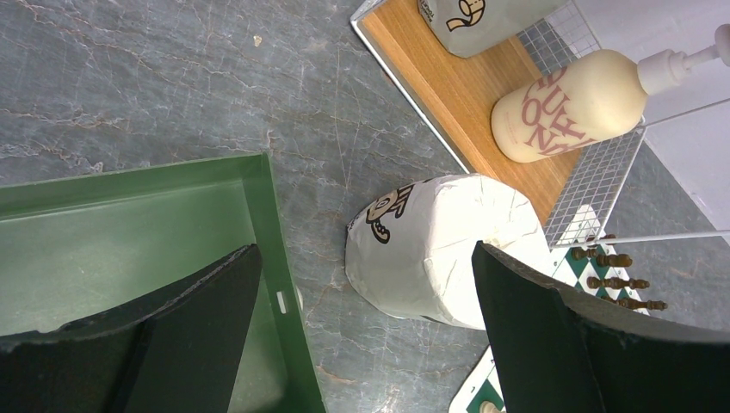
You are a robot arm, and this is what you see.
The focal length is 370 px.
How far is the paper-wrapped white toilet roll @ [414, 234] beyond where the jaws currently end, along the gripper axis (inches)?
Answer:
Roughly 1.9 inches.
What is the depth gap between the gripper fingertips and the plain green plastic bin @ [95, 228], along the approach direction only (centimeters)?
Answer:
Something like 5.0 centimeters.
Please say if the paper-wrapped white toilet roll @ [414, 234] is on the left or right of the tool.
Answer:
From what I can see, right.
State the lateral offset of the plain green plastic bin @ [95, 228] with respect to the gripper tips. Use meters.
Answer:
That's 0.162 meters left.
